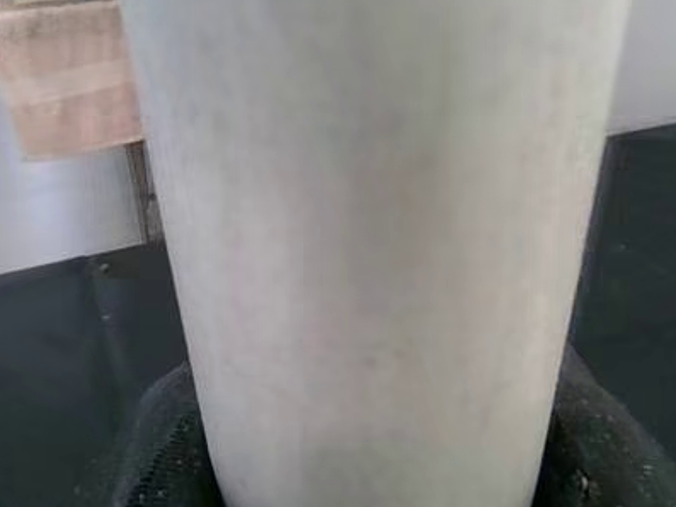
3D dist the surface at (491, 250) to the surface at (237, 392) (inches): 0.9
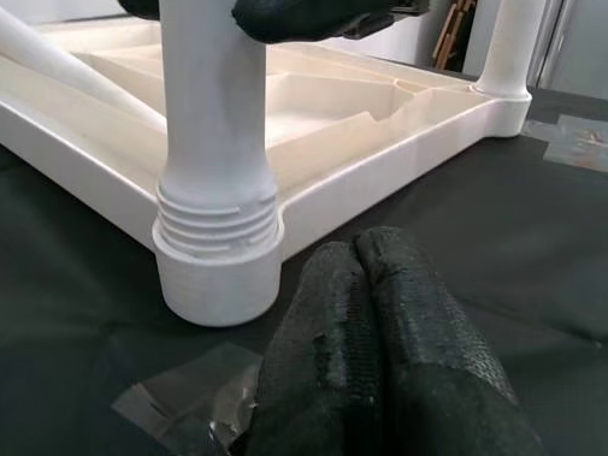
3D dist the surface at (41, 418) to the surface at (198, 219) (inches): 3.2
